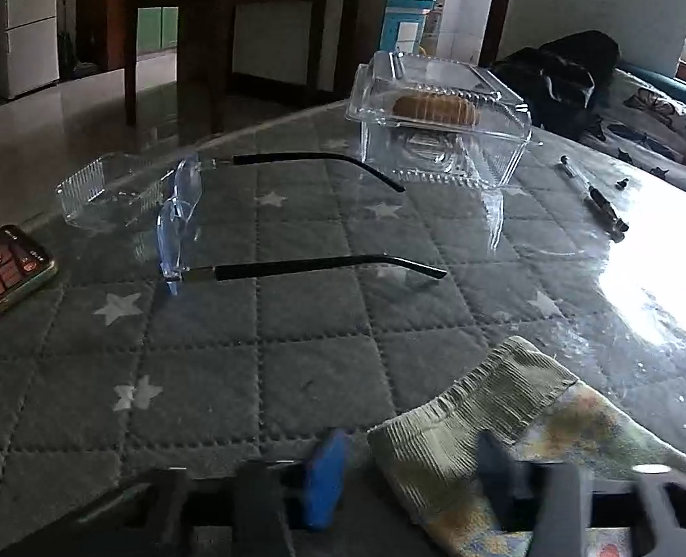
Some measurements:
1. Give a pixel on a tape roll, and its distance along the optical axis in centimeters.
I can't answer that: there isn't a tape roll in the photo.
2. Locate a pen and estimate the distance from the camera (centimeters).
[598, 195], 37.2 cm
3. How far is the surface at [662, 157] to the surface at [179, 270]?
171.3 cm
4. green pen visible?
nope
